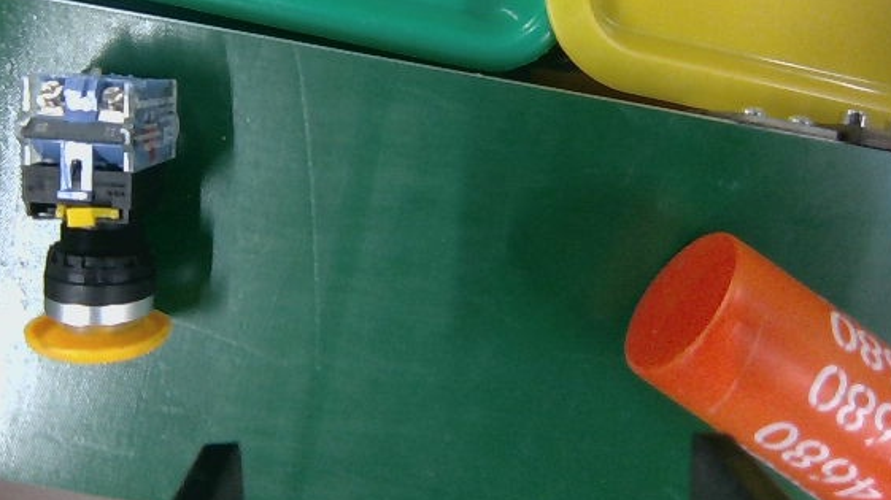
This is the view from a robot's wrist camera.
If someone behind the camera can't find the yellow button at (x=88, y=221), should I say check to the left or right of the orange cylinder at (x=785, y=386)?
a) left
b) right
a)
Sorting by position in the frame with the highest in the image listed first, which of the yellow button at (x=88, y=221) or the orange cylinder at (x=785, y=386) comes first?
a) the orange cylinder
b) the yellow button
b)
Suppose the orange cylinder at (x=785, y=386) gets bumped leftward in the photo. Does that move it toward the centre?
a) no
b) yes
b)
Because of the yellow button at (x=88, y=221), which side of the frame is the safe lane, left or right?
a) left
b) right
b)
